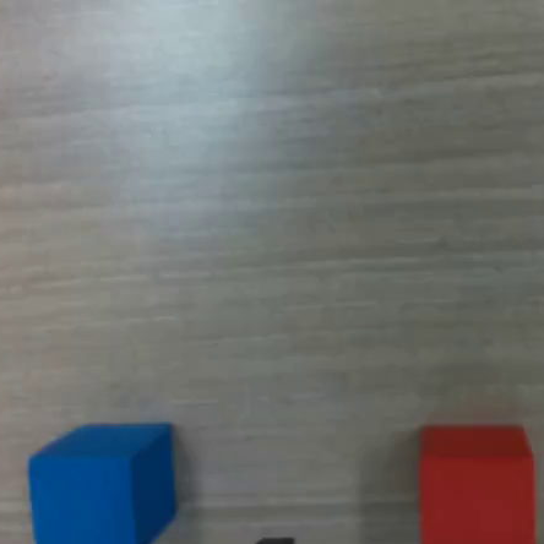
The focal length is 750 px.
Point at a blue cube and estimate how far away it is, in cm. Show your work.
Pixel: (102, 490)
Opposite edges: (30, 495), (175, 490)
Span in pixels = sqrt((175 - 30)**2 + (495 - 490)**2) = 145 px
Actual span ~ 3.6 cm
Depth = focal length * actual span / span in pixels = 750 * 3.6 / 145 = 18.6 cm
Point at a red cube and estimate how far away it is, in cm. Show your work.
Pixel: (478, 493)
Opposite edges: (419, 495), (536, 495)
Span in pixels = 536 - 419 = 117 px
Actual span ~ 2.5 cm
Depth = focal length * actual span / span in pixels = 750 * 2.5 / 117 = 16.0 cm
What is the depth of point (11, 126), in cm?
19.4
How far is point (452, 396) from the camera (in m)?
0.19
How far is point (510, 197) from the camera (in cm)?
18.4
